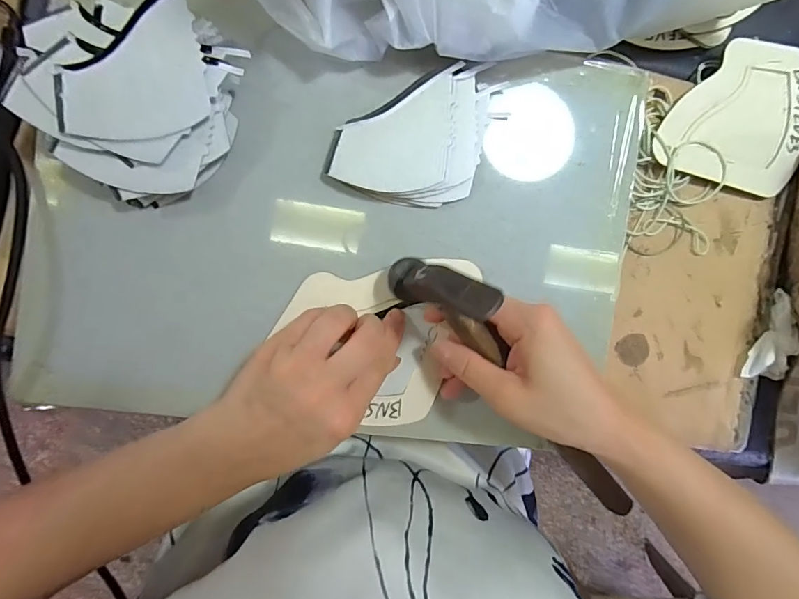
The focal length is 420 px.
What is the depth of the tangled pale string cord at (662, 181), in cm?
32.4
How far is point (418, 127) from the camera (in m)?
0.273
